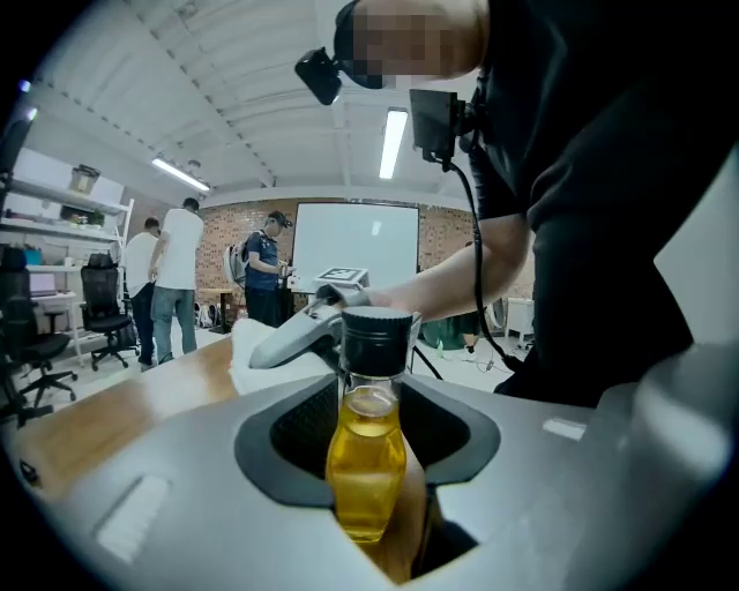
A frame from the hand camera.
### delta depth pixel (x=258, y=212) vs pixel (x=311, y=331)?
A: 16.4 feet
B: 59.1 feet
C: 31.1 feet
D: 8.6 feet
D

### Estimate how far from the lens pixel (x=382, y=173) is.
A: 7.0 feet
B: 10.0 feet
A

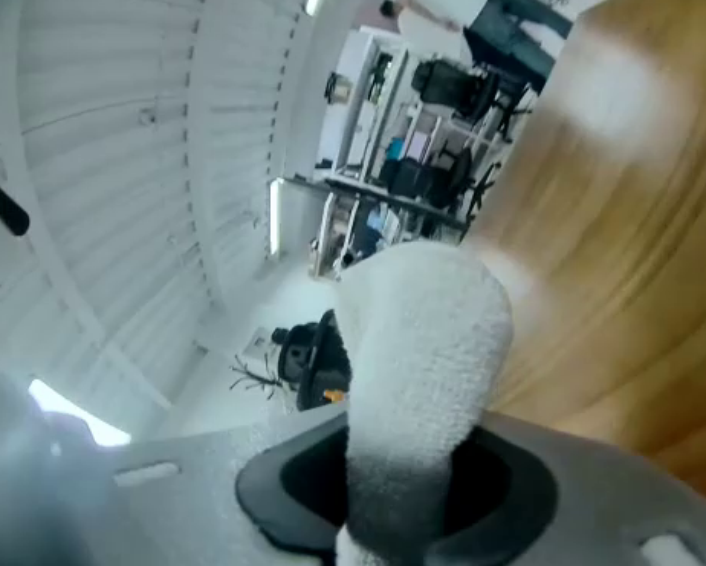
### delta depth pixel (x=320, y=294) vs pixel (x=208, y=243)?
A: 7.7 feet
B: 2.8 feet
C: 4.6 feet
D: 1.7 feet
C

### Estimate how far from the lens pixel (x=268, y=210) is.
A: 24.7 feet
B: 12.2 feet
C: 50.3 feet
B

